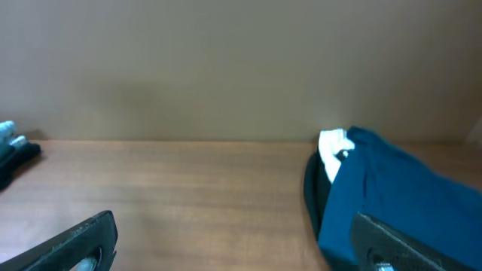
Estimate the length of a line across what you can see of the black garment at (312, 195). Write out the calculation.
True size ≈ 4.1 cm
Edges: (304, 195), (327, 195)
Size in pixels = 327 - 304 = 23 px
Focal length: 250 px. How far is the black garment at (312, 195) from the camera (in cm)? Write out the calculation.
Depth = focal length * true size / size in pixels = 250 * 4.1 / 23 = 44.6 cm
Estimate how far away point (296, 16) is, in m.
0.476
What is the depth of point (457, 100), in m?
0.547
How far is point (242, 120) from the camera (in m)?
0.615
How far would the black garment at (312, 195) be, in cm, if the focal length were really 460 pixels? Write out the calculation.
Depth = focal length * true size / size in pixels = 460 * 4.1 / 23 = 82.0 cm
